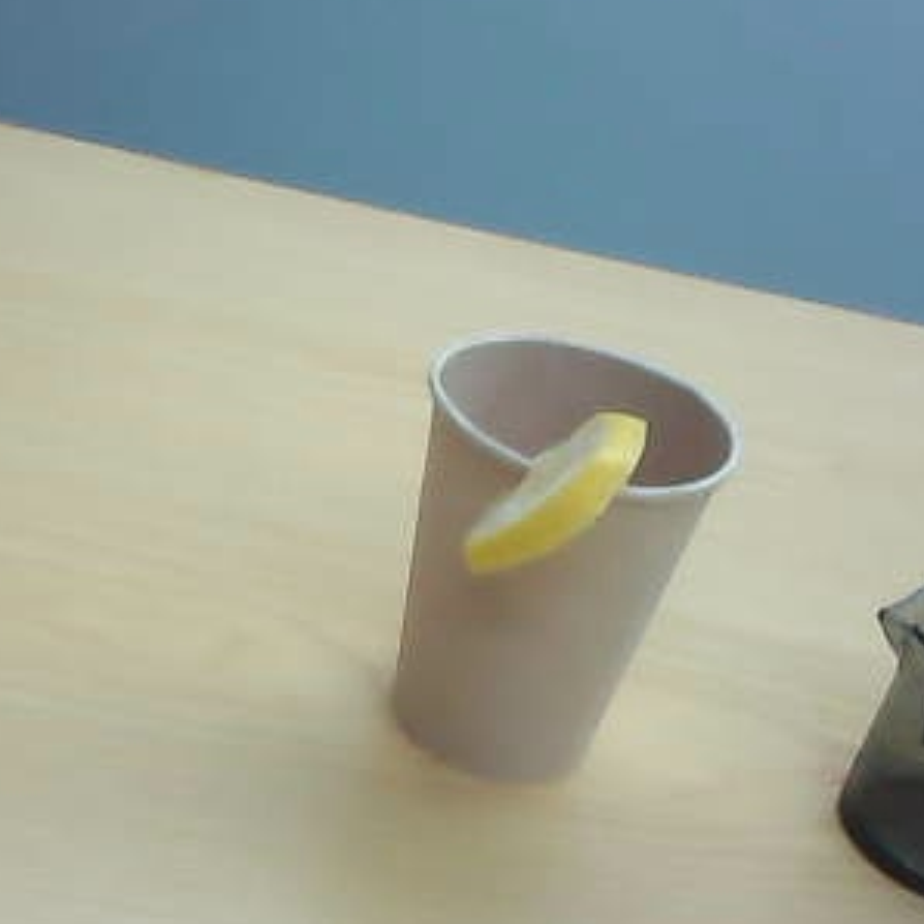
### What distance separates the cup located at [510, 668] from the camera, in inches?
12.9

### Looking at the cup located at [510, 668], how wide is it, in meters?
0.059

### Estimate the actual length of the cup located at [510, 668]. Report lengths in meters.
0.109

